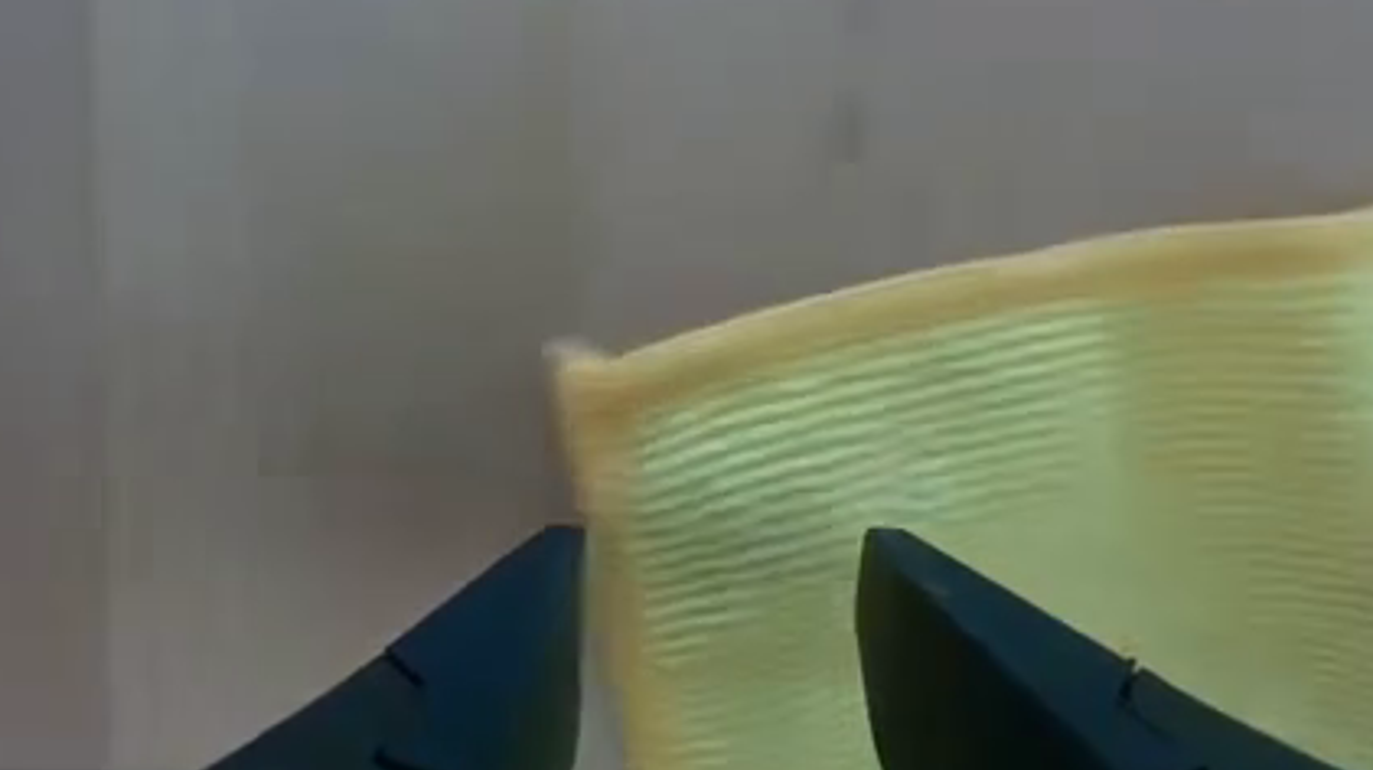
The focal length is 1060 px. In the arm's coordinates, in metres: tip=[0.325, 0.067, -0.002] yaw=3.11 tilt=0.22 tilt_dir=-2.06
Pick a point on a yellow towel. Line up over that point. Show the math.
Yellow towel: pixel (1051, 481)
Going straight down, the gripper lands at: (718, 560)
Error right in the image ≈ 0.039 m
Error up in the image ≈ 0.007 m
Image right, in the arm's axes = (cos(yaw), sin(yaw)) = (cos(3.11), sin(3.11)) = (-1.000, 0.032)
Image up, in the arm's axes = (-sin(yaw), cos(yaw)) = (-0.032, -1.000)
Move = error right * image right + error up * image up = 0.039 * (-1.000, 0.032) + 0.007 * (-0.032, -1.000) = (-0.039, -0.006) m
Target = tip + move = (0.325, 0.067) + (-0.039, -0.006) = (0.286, 0.061) m
Distance to move = sqrt((-0.039)^2 + (-0.006)^2) = 0.039 m
Lined up before moving (within 0.02 m)? 0.039 >= 0.02, so no
